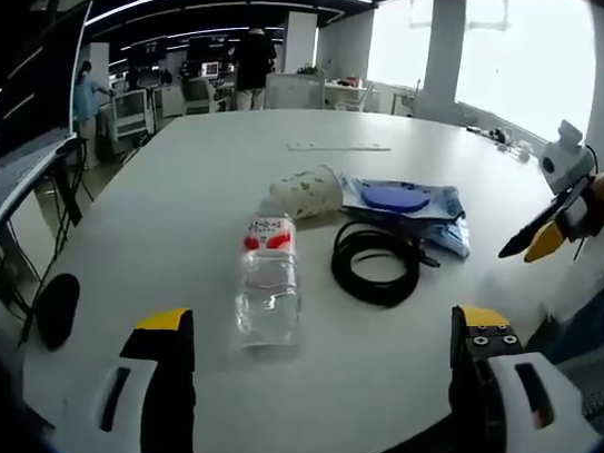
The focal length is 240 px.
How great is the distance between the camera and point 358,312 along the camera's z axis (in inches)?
8.39

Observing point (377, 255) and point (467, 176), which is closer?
point (377, 255)

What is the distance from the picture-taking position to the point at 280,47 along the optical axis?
4.637 meters

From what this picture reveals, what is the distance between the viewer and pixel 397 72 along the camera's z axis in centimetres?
304.6

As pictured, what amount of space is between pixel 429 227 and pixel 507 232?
217mm

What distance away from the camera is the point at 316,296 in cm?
22.9

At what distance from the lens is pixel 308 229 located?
313mm

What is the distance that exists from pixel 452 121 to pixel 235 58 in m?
2.735

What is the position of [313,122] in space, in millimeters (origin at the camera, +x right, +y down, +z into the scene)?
(37, -384, 815)

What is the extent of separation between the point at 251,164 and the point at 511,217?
0.579 meters

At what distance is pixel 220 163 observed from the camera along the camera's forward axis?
1.571 ft

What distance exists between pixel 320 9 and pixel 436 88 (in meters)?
3.830

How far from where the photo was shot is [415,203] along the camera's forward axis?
0.316m

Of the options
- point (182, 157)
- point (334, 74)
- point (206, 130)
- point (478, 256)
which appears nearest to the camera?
point (478, 256)

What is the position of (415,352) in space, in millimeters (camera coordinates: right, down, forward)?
(99, 117, 173)

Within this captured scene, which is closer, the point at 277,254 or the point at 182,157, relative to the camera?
the point at 277,254

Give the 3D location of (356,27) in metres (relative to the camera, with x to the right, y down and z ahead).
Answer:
(1.094, -4.335, 3.661)

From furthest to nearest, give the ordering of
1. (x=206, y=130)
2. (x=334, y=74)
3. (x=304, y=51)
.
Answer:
(x=334, y=74) → (x=304, y=51) → (x=206, y=130)

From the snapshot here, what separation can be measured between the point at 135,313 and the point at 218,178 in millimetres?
295

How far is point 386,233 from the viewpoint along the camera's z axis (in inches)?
11.60

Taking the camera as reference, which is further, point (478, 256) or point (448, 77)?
point (448, 77)

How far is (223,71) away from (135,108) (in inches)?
57.23

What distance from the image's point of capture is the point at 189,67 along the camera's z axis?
2076 millimetres
